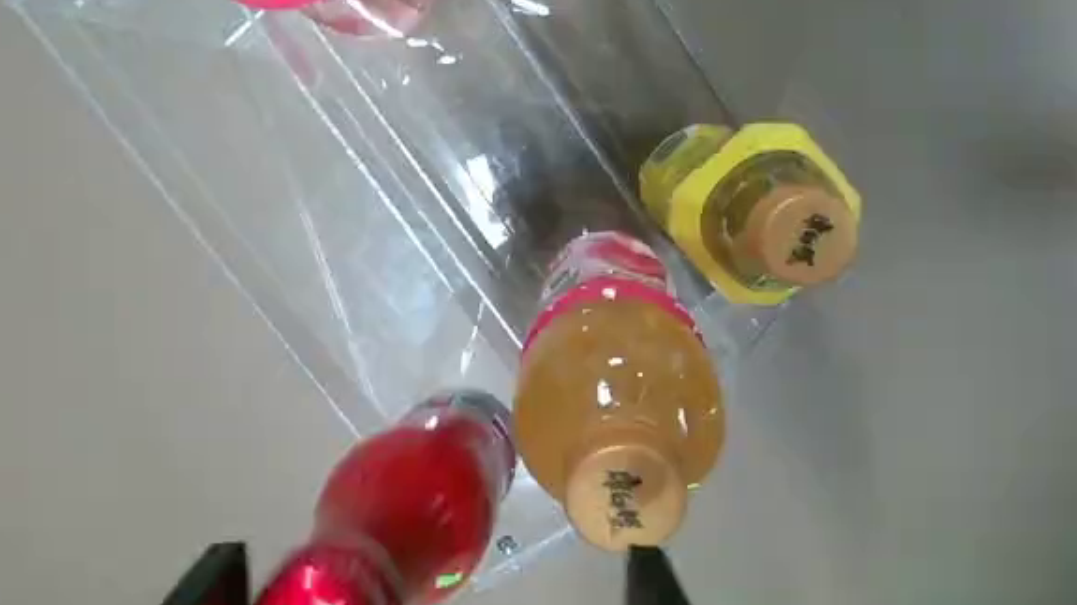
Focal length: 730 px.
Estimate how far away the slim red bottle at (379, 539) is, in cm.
17.5
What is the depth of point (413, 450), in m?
0.191
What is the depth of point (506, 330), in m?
0.469
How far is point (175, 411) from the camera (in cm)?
52.7
